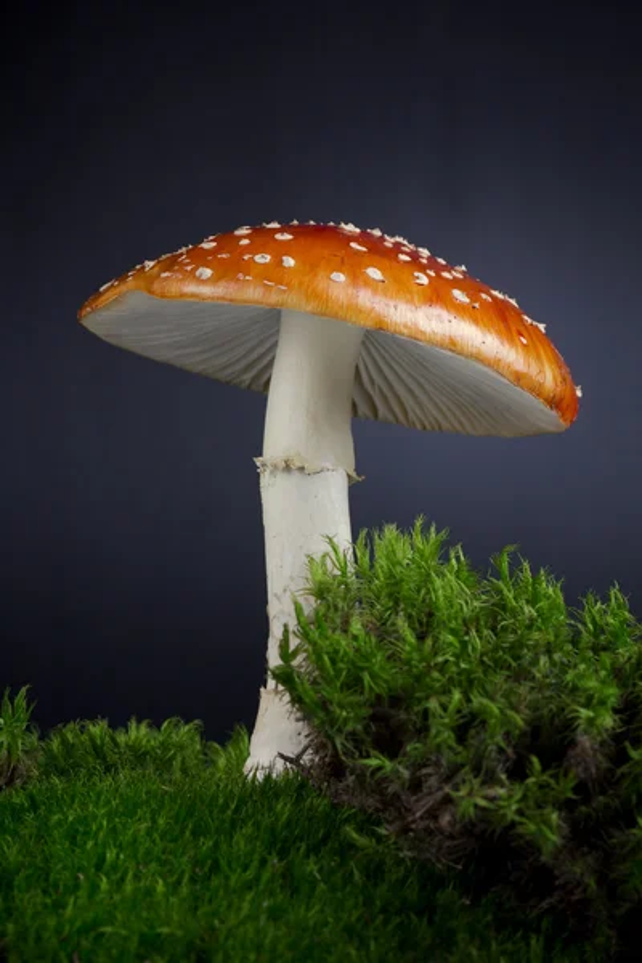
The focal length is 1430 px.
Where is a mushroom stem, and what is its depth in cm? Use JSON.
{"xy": [302, 493], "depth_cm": 36.8}
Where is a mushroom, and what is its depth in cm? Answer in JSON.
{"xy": [329, 376], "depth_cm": 37.2}
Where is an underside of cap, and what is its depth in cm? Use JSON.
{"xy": [377, 368], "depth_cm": 40.6}
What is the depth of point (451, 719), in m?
0.29
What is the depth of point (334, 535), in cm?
36.9
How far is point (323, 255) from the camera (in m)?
0.33
